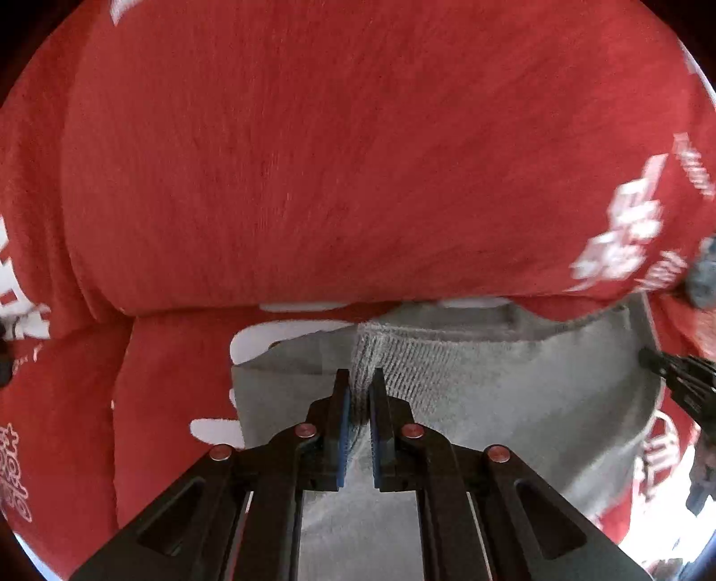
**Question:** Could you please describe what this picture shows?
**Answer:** A wrist-camera view shows a dark two-fingered gripper over a grey knit garment lying on red fabric with white markings, with part of another gripper at the right.

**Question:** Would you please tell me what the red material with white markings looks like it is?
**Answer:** It looks like soft, padded red fabric with white printed markings.

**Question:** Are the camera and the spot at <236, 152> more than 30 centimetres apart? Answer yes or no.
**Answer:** no

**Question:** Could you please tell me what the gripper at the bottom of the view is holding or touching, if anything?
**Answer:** The grey knit fabric

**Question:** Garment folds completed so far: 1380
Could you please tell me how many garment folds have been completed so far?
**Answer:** 1380 folds

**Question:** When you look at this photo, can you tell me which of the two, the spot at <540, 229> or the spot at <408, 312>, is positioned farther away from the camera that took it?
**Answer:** the spot at <408, 312>

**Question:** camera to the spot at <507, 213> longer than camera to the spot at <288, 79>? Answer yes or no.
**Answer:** yes

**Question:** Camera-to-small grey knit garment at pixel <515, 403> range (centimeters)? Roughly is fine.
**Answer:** 16 centimetres

